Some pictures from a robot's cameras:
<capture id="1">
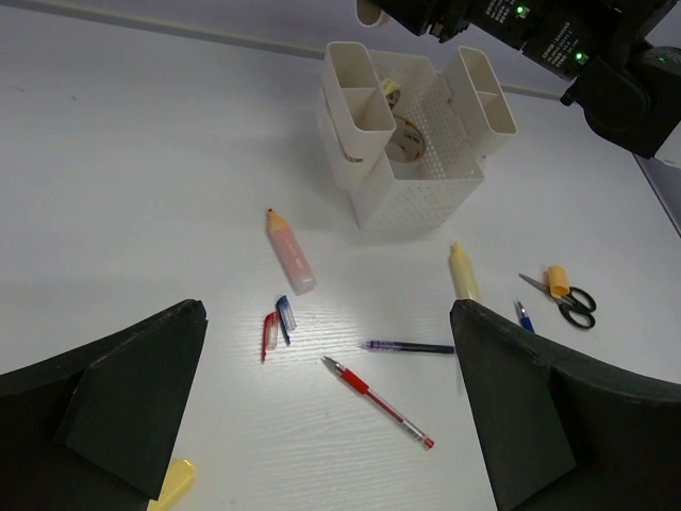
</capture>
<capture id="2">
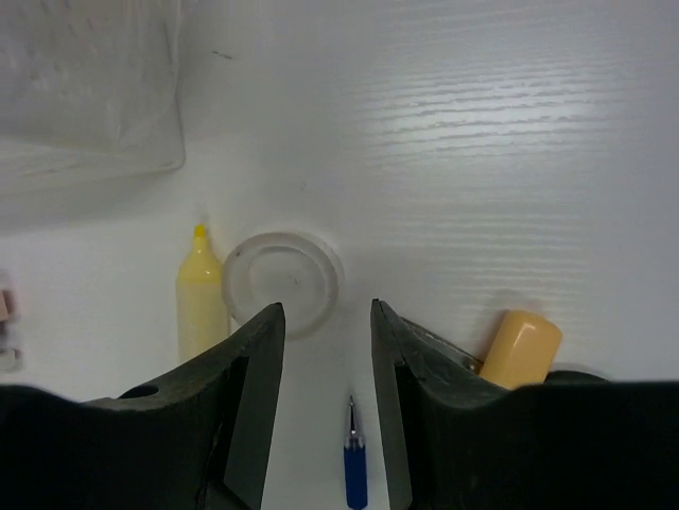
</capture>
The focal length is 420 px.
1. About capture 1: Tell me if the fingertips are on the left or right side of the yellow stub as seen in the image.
right
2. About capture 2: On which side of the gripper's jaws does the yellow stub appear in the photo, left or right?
right
